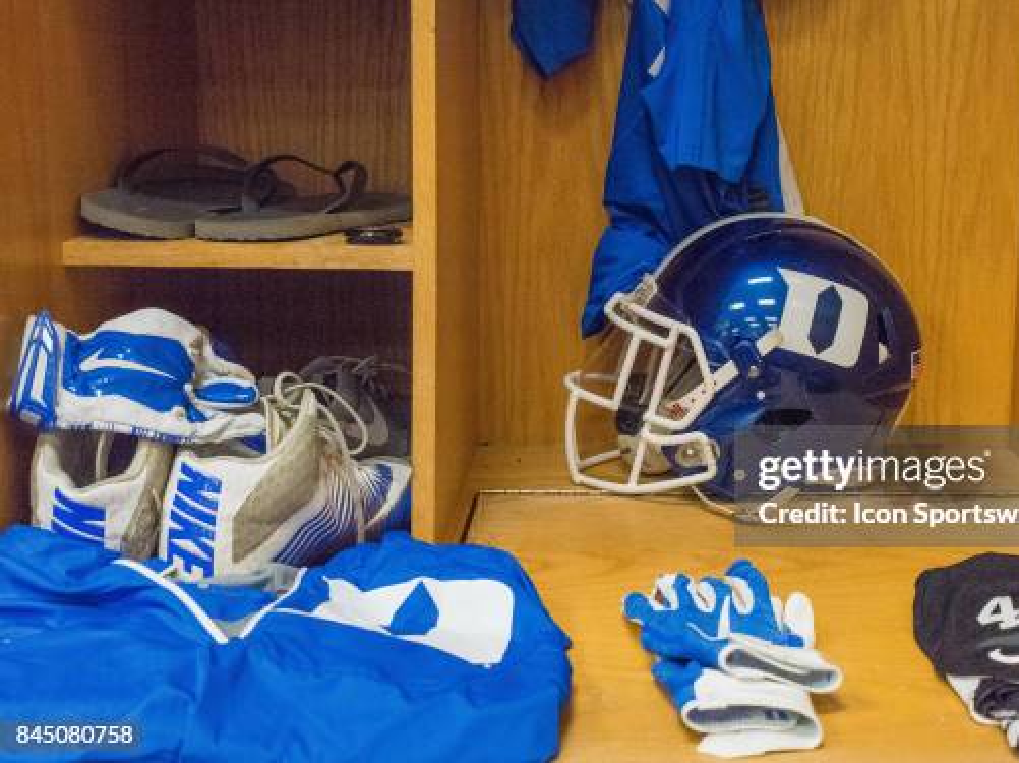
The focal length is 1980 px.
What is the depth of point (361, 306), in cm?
215.1
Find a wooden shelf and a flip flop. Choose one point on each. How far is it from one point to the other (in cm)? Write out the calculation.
Wooden shelf: at (236, 255), depth ≈ 170.4 cm
Flip flop: at (302, 208), depth ≈ 182.7 cm
Offset in the image plane ≈ 6.1 cm
Depth offset = 182.7 − 170.4 = 12.3 cm
Straight-line distance = √(offset in the image plane² + depth offset²) = √(6.1² + 12.3²) = 13.7 cm
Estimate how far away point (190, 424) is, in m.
1.640
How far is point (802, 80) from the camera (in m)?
2.137
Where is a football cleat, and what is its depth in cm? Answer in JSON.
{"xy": [279, 493], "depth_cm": 163.5}
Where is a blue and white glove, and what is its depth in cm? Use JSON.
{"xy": [133, 381], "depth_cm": 163.2}
